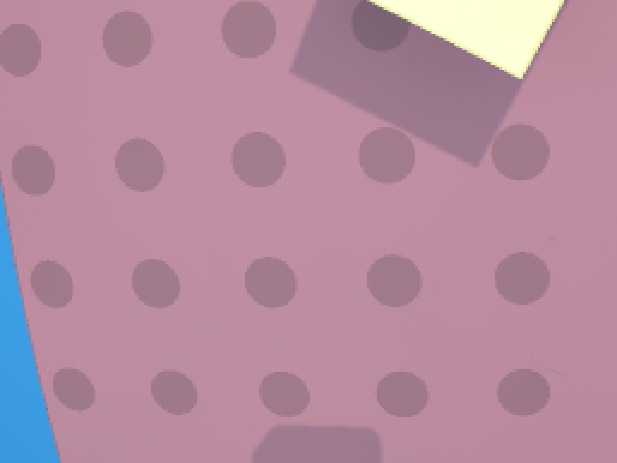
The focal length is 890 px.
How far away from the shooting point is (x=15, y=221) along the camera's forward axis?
275 mm

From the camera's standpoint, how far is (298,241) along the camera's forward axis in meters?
0.257

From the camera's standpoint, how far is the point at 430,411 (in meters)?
0.265

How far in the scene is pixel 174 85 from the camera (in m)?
0.251

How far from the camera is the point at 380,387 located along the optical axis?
0.266 metres
